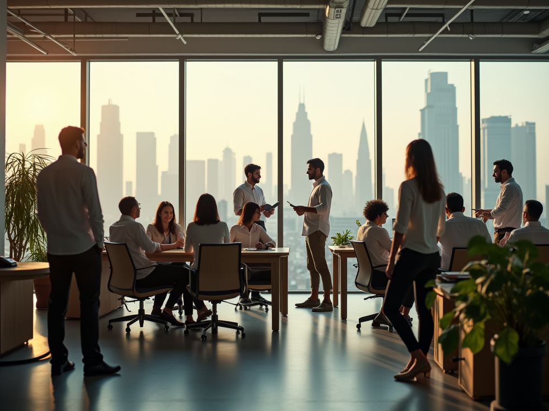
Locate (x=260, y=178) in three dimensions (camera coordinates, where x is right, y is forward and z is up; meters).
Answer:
(-0.20, 7.29, 0.38)

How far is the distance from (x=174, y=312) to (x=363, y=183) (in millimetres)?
3630

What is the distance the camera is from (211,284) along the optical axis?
505 centimetres

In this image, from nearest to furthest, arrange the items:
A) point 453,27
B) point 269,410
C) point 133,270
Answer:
point 269,410
point 133,270
point 453,27

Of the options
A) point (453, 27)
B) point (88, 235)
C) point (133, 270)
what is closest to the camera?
point (88, 235)

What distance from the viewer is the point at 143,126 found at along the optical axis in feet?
27.5

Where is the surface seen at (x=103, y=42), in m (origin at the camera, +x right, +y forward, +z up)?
(-2.68, 8.19, 2.57)

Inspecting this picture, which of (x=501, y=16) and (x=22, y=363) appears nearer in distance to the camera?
(x=22, y=363)

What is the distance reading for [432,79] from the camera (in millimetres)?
8365

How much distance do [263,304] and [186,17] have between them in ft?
14.4

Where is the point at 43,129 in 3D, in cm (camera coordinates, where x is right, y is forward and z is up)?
(-373, 843, 124)

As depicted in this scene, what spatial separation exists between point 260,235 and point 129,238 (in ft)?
4.99

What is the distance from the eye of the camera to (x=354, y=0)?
710 centimetres

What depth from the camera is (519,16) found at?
25.5ft

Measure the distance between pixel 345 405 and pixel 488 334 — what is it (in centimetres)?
103

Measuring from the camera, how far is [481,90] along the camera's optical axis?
834cm

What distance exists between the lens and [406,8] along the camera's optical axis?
7.31 m

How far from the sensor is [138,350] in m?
4.74

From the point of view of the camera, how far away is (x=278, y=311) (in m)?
5.45

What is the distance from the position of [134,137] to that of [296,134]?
2.61 m

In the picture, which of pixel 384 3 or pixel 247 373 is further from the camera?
pixel 384 3

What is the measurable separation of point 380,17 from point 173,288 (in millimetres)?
5132

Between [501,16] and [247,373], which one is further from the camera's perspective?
[501,16]
